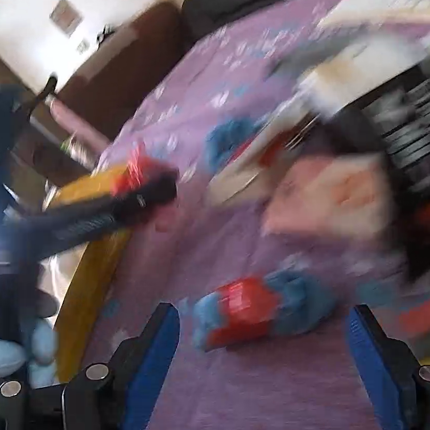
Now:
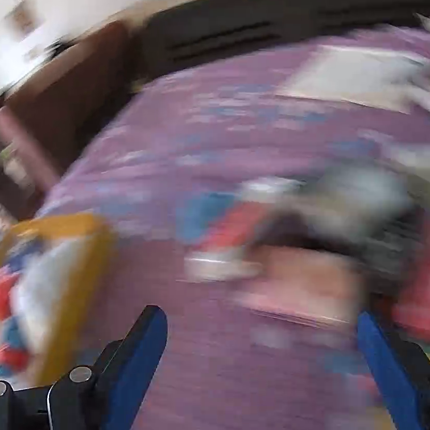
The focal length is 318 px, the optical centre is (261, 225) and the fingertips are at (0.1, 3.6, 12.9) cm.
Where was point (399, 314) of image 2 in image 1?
out of view
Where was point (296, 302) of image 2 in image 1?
[323, 218]
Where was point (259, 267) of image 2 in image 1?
[285, 185]
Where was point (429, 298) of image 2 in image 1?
out of view
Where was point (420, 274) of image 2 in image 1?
out of view
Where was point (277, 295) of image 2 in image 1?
[302, 213]
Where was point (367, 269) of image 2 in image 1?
[397, 168]
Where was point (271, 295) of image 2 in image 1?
[295, 213]
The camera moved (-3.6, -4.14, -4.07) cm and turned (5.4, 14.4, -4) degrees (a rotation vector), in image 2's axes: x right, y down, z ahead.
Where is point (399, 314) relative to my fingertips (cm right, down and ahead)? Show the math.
Match in image 1: out of view, so can't triangulate
Depth: about 15.7 cm
Right of the camera: about 7.5 cm
Down from the camera: about 4.8 cm
From the fingertips = (right, down, depth) - fingertips = (7.5, 4.8, 15.7) - (0.1, 3.6, 12.9) = (7.4, 1.2, 2.8) cm
Between the fingers? no
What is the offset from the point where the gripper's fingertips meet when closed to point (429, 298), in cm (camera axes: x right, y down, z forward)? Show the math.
Match in image 1: out of view, so can't triangulate
Depth: about 14.9 cm
Right of the camera: about 8.9 cm
Down from the camera: about 3.9 cm
From the fingertips = (right, down, depth) - fingertips = (8.9, 3.9, 14.9) - (0.1, 3.6, 12.9) = (8.8, 0.3, 2.0) cm
Between the fingers? no
